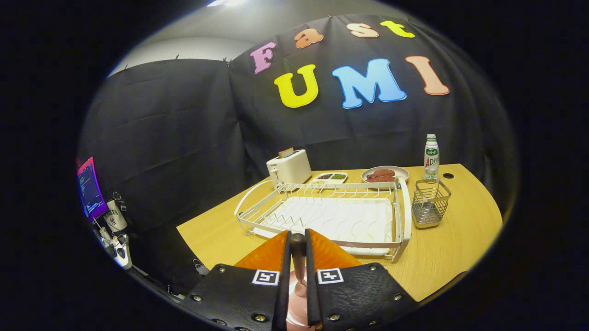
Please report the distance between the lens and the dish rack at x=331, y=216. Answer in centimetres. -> The dish rack at x=331, y=216 sits about 38.8 cm away.
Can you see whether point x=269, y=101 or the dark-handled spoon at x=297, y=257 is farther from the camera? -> point x=269, y=101
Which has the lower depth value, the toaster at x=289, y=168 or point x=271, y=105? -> The nearer one is the toaster at x=289, y=168.
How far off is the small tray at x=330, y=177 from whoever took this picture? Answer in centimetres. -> Roughly 69.1 cm.
